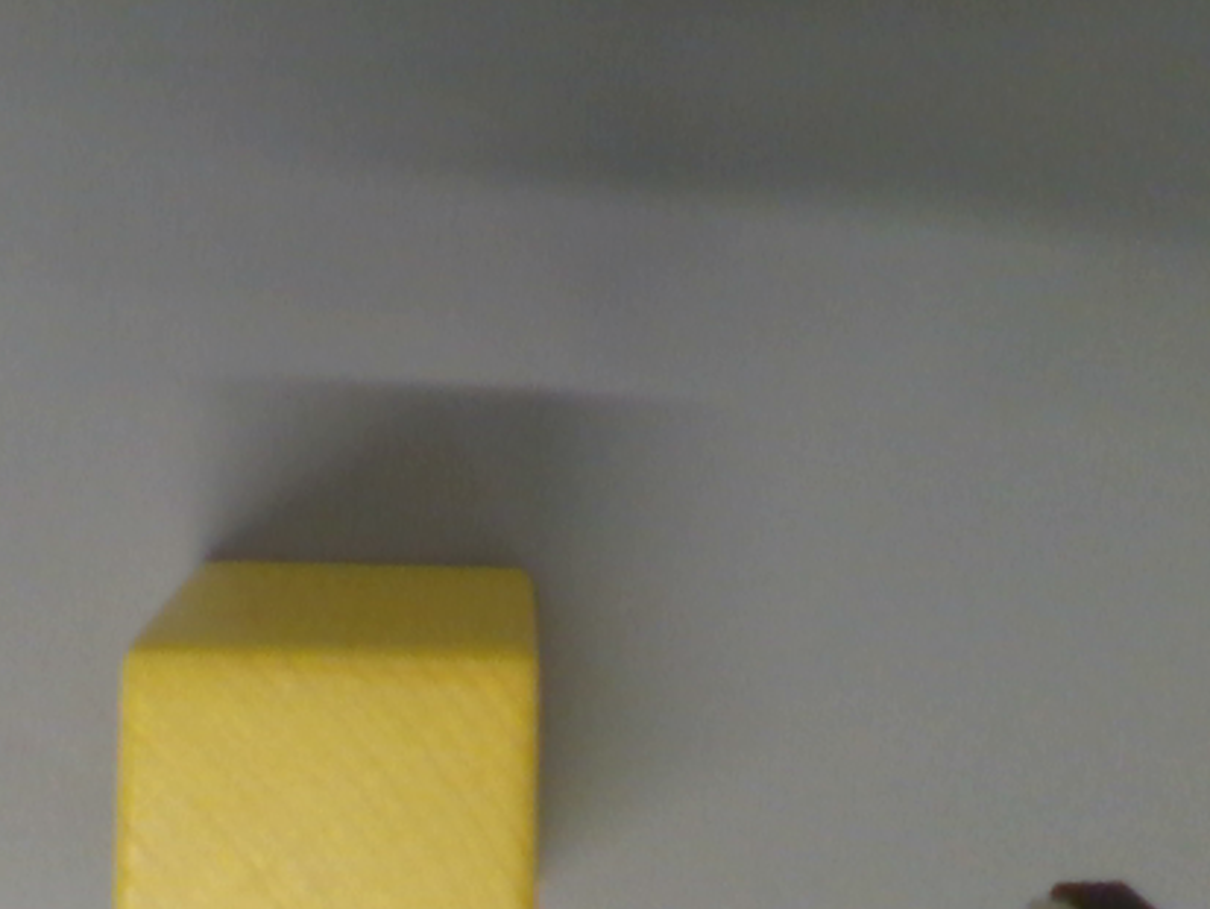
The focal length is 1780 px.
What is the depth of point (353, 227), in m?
0.223
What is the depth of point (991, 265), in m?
0.221
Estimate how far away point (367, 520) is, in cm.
22.6
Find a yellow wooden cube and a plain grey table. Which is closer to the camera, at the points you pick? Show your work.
Yellow wooden cube: pixel (326, 778), depth ≈ 18.6 cm
Plain grey table: pixel (440, 19), depth ≈ 22.0 cm
Depths: 18.6 < 22.0
Closer: yellow wooden cube
